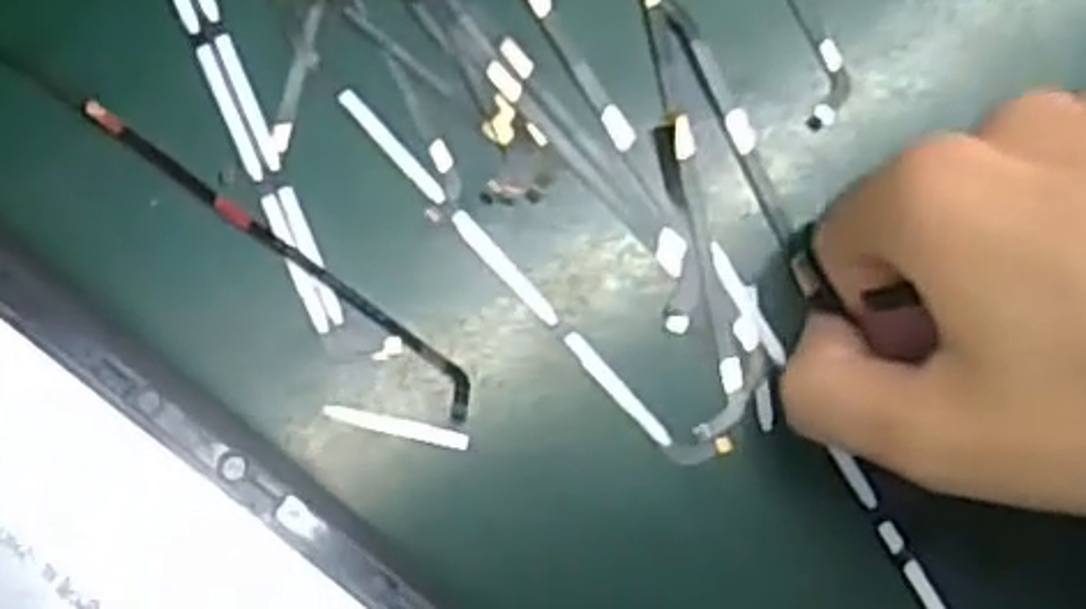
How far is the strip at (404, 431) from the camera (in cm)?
27.7
